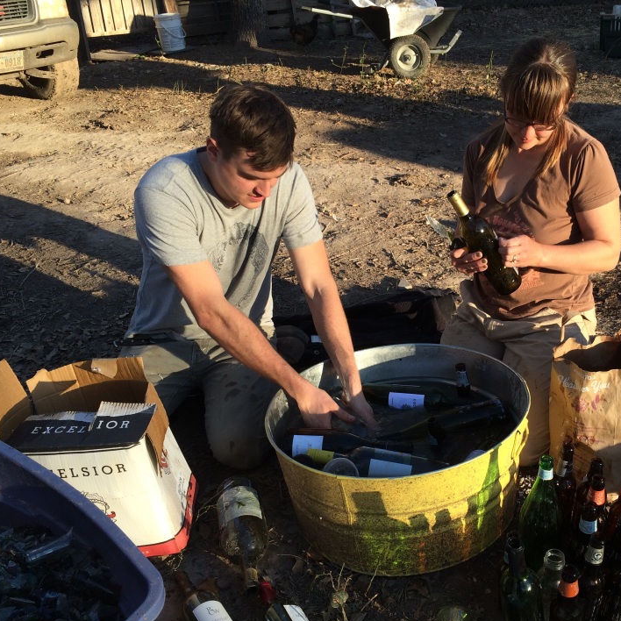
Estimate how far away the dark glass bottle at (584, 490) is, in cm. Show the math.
Endpoints: (603, 461), (571, 523)
True size ≈ 27.3 cm
Apparent size = √((603 - 571)² + (523 - 461)²) = 70 px
Focal length ≈ 730 px
Depth = focal length · true size / apparent size = 730 · 27.3 / 70 = 284.7 cm
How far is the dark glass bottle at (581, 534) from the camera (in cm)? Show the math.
Endpoints: (594, 503), (570, 564)
True size ≈ 24.5 cm
Apparent size = √((594 - 570)² + (564 - 503)²) = 66 px
Depth = focal length · true size / apparent size = 730 · 24.5 / 66 = 271.0 cm
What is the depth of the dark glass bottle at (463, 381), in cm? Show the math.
Endpoints: (460, 362), (465, 400)
True size ≈ 17.1 cm
Apparent size = √((465 - 460)² + (400 - 362)²) = 38 px
Depth = focal length · true size / apparent size = 730 · 17.1 / 38 = 328.5 cm
